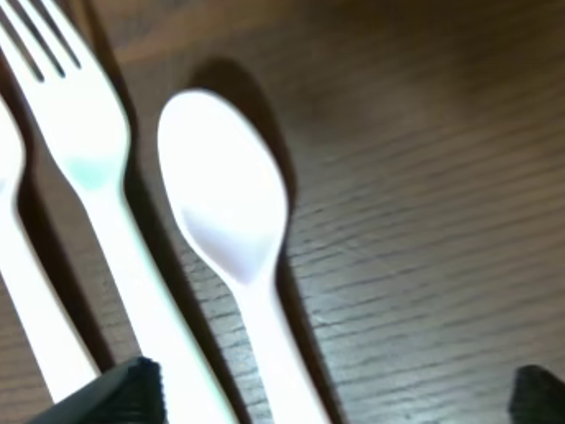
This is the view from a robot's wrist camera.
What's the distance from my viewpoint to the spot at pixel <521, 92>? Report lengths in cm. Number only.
13.6

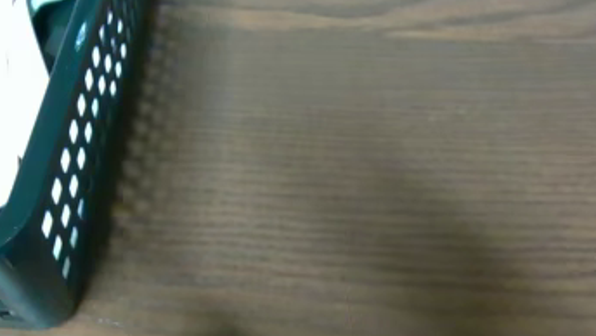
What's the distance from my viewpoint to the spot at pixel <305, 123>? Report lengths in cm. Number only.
26.4

